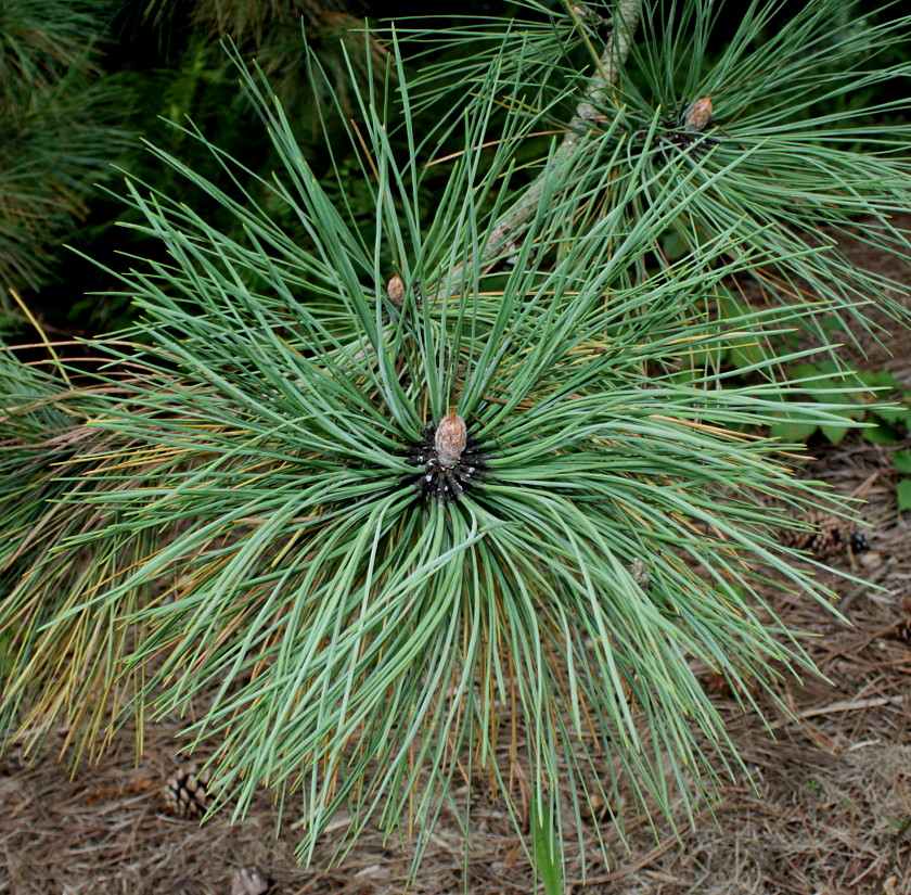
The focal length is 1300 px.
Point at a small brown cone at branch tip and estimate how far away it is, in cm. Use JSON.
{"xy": [450, 439], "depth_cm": 52.3}
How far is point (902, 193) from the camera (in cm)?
61.2
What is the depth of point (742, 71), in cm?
65.7
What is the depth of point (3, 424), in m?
0.627
